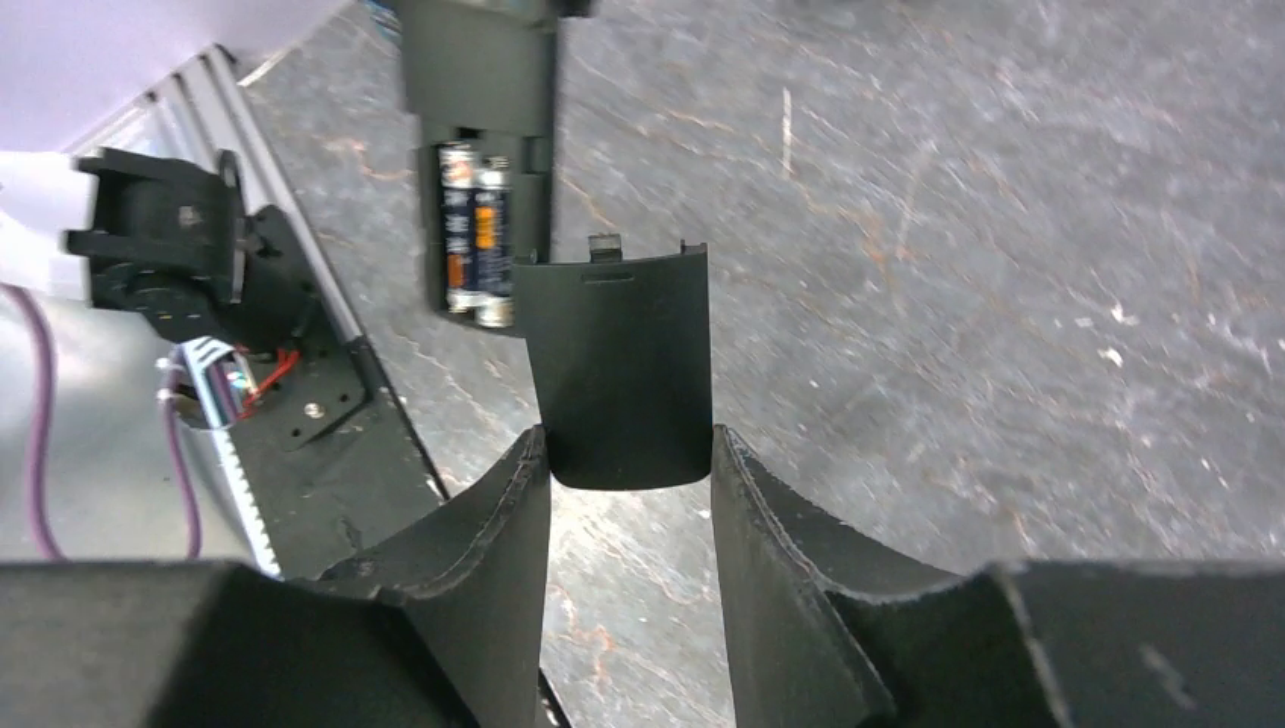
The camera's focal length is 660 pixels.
[request] Does the black battery cover near column 622, row 364 measure less than 2 centimetres from side to side? Answer yes or no.
[reply] No
